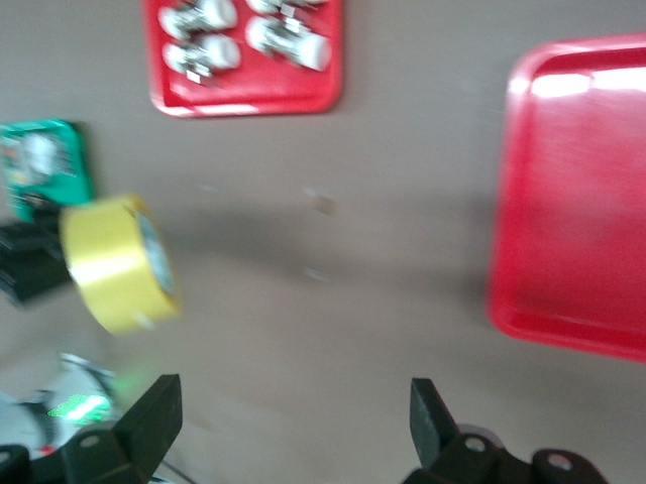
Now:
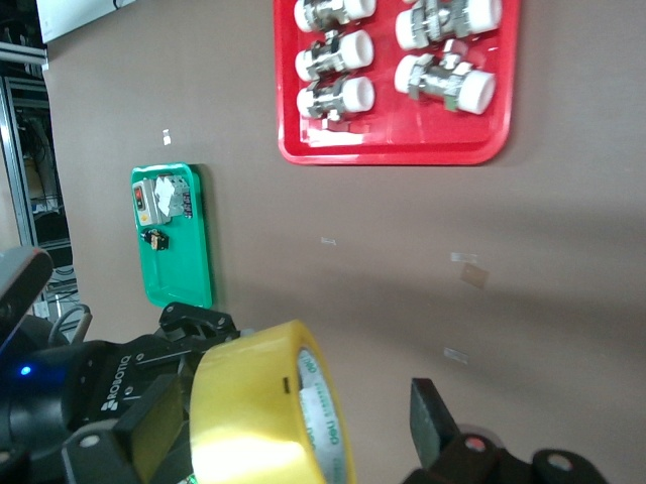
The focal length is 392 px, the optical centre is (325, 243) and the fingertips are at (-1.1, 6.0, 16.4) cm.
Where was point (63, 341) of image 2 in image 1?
out of view
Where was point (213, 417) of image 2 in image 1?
[82, 245]
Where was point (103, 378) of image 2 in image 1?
out of view
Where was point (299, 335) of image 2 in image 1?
[138, 203]
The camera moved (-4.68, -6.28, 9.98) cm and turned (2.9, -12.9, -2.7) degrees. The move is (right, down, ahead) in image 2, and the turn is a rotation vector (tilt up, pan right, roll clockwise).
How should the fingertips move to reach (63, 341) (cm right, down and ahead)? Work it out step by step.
Match in image 1: out of view, so can't triangulate
Estimated depth ~ 27.1 cm
Right of the camera ~ -18.4 cm
Down from the camera ~ 6.9 cm
Offset = (right, down, depth) - fingertips = (-18.4, 6.9, 27.1) - (-1.1, 6.0, 16.4) = (-17.3, 0.9, 10.7) cm
Would the fingertips close on that exact spot? no
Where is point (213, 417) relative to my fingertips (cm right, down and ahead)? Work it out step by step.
Match in image 1: (82, 245)
Lens distortion: small
With the camera's turn undone = (82, 245) rotated by (-2.9, 12.9, 2.7) degrees = (190, 255)
Shift in y = 255 - 417 = -162 px
Pixels from centre = 255 - 243 = 12 px
Depth = (focal length * move down - pixels from centre * move ahead) / shift = (392 * (-6.28) - 12 * 9.98) / (-162) = (-2461.76 - 119.76) / (-162) = -2581.52 / (-162) = 15.9 cm
Right of the camera = (x - centre x) * depth / focal length = (213 - 325) * 15.9 / 392 = -4.5 cm
Down from the camera = (y - centre y) * depth / focal length = (417 - 243) * 15.9 / 392 = 7.1 cm
Offset = (right, down, depth) - fingertips = (-4.5, 7.1, 15.9) - (-1.1, 6.0, 16.4) = (-3.4, 1.1, -0.5) cm
Would the fingertips close on that exact spot? maybe
